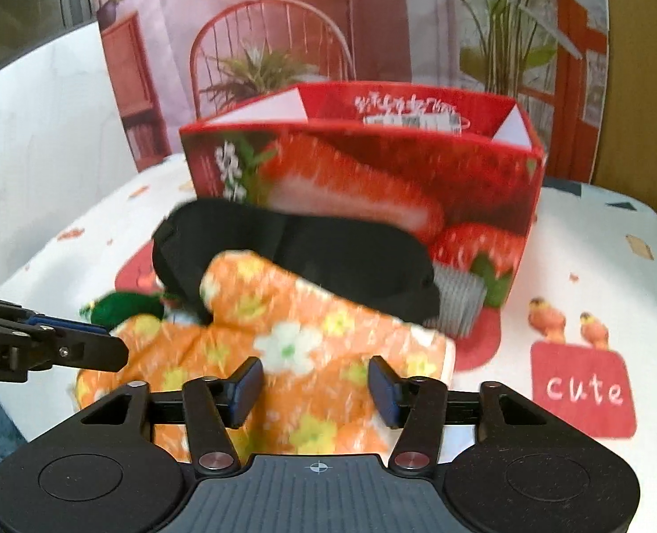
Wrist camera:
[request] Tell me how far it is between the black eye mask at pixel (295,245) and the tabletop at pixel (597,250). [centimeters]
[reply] My estimate is 34 centimeters.
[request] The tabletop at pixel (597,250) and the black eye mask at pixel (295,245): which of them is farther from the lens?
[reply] My answer is the tabletop.
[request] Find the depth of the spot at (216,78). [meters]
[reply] I'd estimate 0.67 meters.
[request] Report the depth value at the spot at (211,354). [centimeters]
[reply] Close to 19 centimeters.
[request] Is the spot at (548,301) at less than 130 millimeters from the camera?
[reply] no
